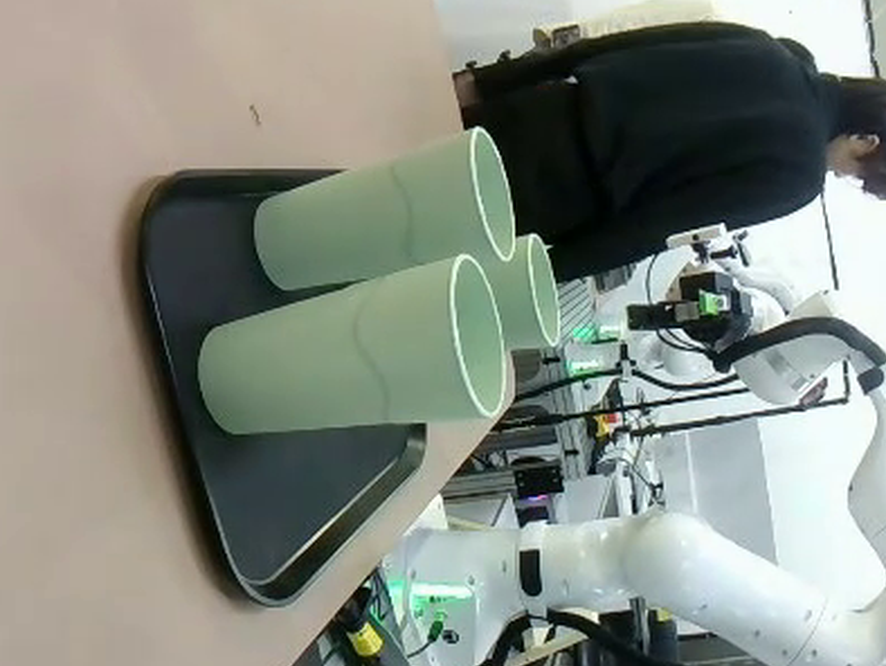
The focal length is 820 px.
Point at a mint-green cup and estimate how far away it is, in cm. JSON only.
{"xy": [432, 205], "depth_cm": 46.7}
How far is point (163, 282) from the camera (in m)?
0.42
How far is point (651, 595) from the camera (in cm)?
91.8
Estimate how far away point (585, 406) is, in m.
2.70
